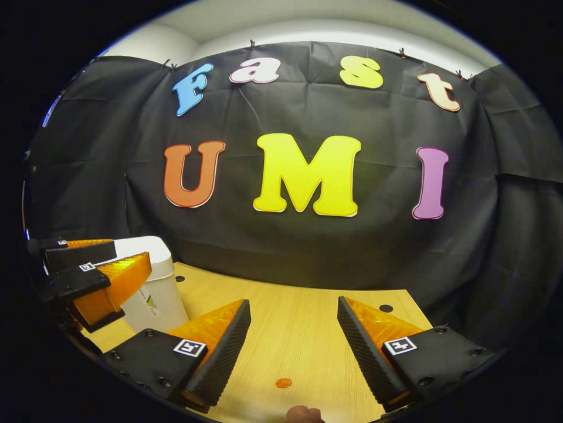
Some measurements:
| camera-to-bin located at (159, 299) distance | 300 mm |
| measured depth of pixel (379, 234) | 585 mm |
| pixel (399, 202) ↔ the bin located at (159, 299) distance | 764 mm |
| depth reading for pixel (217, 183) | 694 mm |
